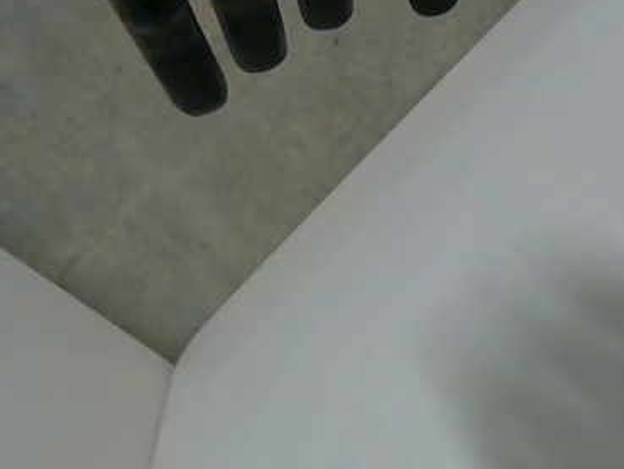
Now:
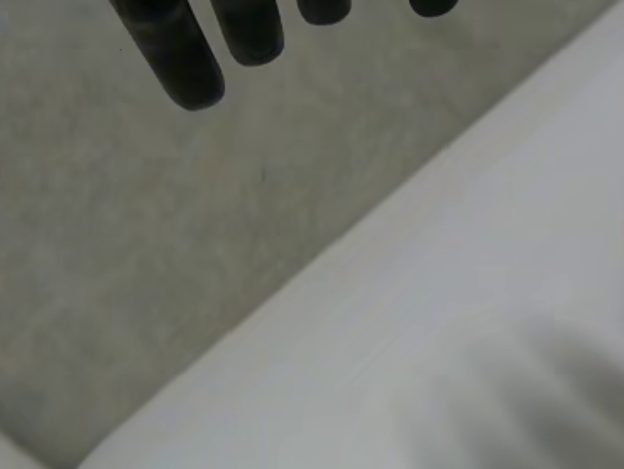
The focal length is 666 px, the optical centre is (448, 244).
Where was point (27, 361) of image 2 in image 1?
[124, 250]
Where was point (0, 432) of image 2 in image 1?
[108, 320]
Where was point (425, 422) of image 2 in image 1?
[558, 249]
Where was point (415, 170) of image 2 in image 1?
[490, 27]
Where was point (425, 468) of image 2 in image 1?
[568, 289]
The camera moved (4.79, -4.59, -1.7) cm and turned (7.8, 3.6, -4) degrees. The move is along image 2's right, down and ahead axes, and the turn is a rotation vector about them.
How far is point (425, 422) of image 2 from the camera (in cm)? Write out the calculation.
Match in image 1: (558, 249)
Lens distortion: small
Without the rotation = (558, 249) rotated by (-7.8, -3.6, 4) degrees = (513, 346)
Parallax in x = 513 - 425 = 88 px
Pixels from centre = 513 - 448 = 65 px
Depth = (focal length * move right - pixels from centre * move ahead) / parallax = (666 * 4.79 - 65 * (-1.7)) / 88 = (3190.14 - (-110.5)) / 88 = 3300.64 / 88 = 37.5 cm
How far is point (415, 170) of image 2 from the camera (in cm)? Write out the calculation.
Match in image 1: (490, 27)
Lens distortion: small
Without the rotation = (490, 27) rotated by (-7.8, -3.6, 4) degrees = (459, 126)
Parallax in x = 459 - 415 = 44 px
Pixels from centre = 459 - 448 = 11 px
Depth = (focal length * move right - pixels from centre * move ahead) / parallax = (666 * 4.79 - 11 * (-1.7)) / 44 = (3190.14 - (-18.7)) / 44 = 3208.84 / 44 = 72.9 cm
